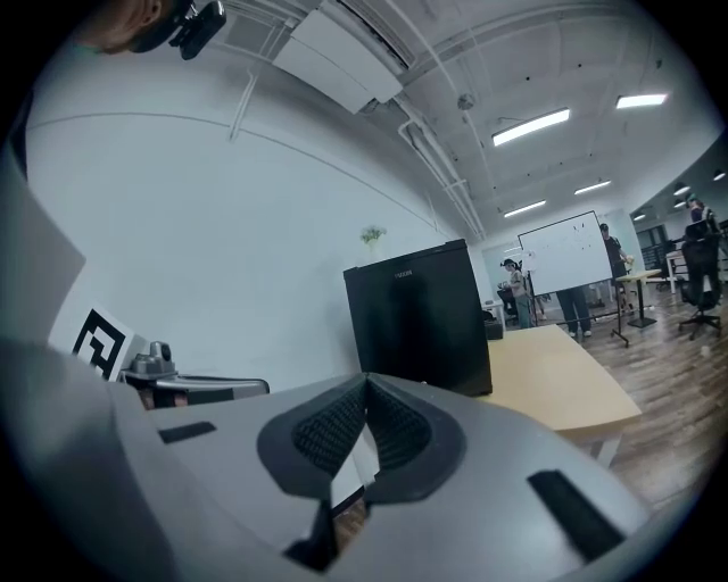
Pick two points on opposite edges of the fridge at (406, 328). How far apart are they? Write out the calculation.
Actual size ≈ 39.9 cm
Edge pixels: (355, 338), (481, 315)
Size in pixels = √((481 - 355)² + (338 - 315)²) = 128 px
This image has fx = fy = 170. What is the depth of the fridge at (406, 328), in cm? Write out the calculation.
Depth = focal length · actual size / size in pixels = 170 · 39.9 / 128 = 53.0 cm
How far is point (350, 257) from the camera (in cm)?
103.9
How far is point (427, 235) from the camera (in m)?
2.14
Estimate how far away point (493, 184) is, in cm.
337.3
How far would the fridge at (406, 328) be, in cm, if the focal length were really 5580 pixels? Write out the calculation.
Depth = focal length · actual size / size in pixels = 5580 · 39.9 / 128 = 1739.4 cm
